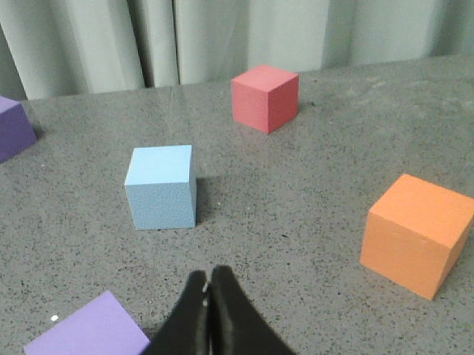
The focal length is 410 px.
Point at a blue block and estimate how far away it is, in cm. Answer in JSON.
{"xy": [161, 185], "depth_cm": 37.1}
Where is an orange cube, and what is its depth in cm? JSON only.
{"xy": [418, 226], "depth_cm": 29.3}
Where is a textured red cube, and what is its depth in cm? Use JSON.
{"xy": [263, 91], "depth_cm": 49.1}
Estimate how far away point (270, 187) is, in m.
0.439
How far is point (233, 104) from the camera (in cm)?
54.4
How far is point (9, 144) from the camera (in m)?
0.529
